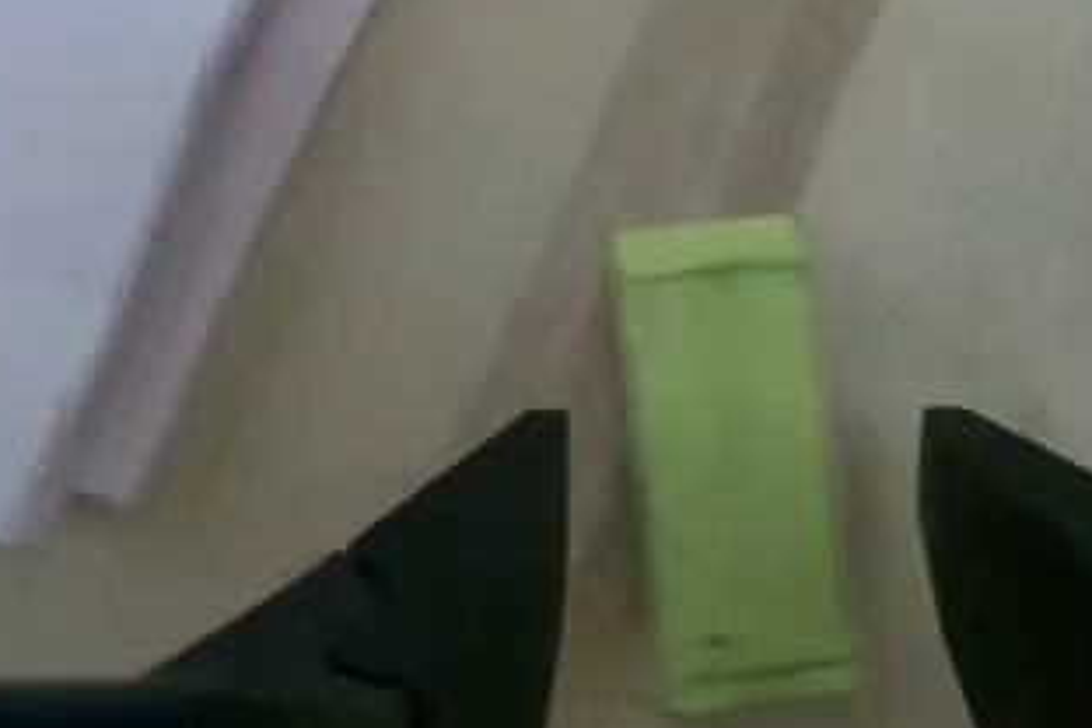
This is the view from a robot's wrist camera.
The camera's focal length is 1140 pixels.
<question>how long is the yellow-green eraser
In centimeters, please.</question>
<answer>The span of the yellow-green eraser along its longest direction is 5.0 centimetres.</answer>
<question>check: width of the yellow-green eraser < 5 centimetres?</question>
<answer>yep</answer>
